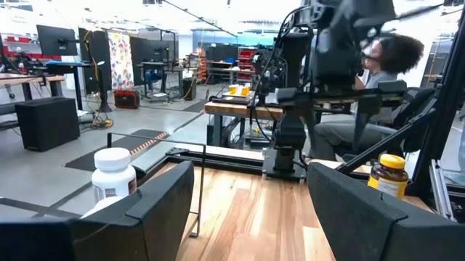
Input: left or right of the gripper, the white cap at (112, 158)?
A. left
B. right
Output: A. left
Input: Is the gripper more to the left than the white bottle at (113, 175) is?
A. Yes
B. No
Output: B. No
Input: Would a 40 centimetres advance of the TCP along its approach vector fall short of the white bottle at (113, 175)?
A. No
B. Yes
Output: A. No
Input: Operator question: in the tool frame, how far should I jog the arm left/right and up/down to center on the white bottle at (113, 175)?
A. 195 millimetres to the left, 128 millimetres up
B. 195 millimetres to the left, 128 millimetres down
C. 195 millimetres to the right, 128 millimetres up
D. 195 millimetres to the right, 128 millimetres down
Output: B. 195 millimetres to the left, 128 millimetres down
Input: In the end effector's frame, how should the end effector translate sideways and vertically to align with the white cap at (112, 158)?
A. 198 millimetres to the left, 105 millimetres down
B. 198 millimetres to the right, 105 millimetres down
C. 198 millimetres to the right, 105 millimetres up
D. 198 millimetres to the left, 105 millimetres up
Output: A. 198 millimetres to the left, 105 millimetres down
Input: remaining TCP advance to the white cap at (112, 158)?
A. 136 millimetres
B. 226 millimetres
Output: B. 226 millimetres
